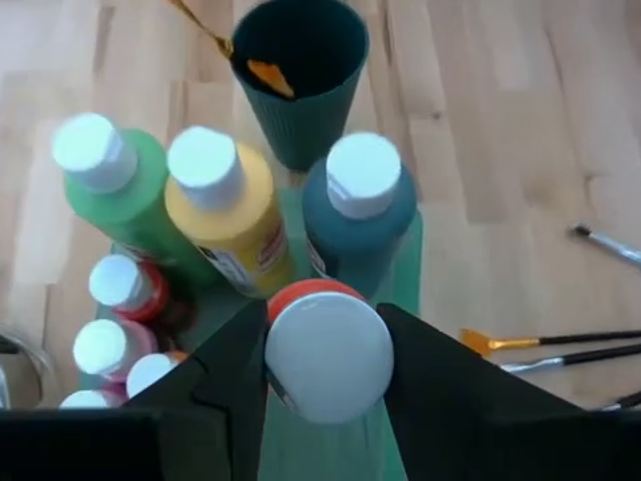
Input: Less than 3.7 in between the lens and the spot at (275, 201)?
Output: nope
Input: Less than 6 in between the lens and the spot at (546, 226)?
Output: nope
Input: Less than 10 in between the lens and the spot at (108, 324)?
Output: yep
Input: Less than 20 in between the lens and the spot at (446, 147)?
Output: yep
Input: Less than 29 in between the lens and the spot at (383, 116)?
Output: yep
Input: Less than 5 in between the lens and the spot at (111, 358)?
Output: nope
